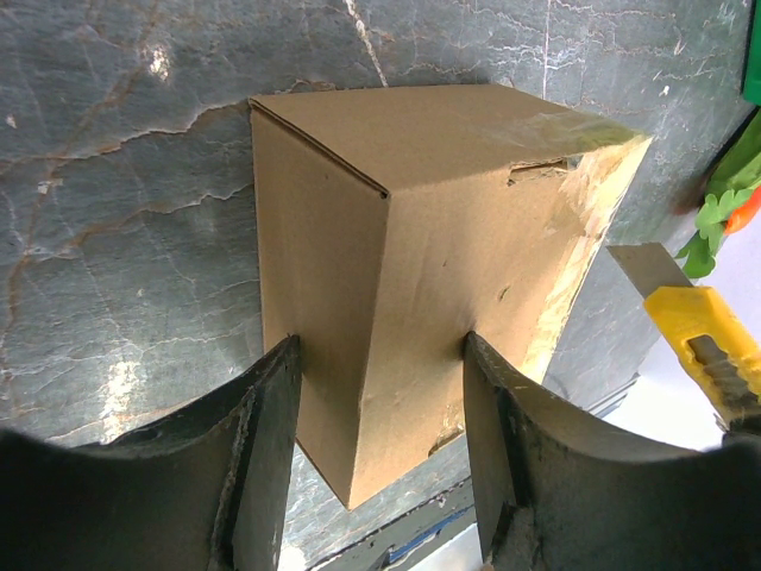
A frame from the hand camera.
> What forward distance along the approach axis separates the fingertips from the glossy tape near (x=589, y=129), in centimetres? Digits only.
4.1
> Tell me how far the end effector's fingertips are from the yellow utility knife near (x=702, y=345). (in centimetres) Digits only.
10.0
> In this wrist-cam shot, is the glossy tape near (x=589, y=129) on the left or the right side of the fingers?
right
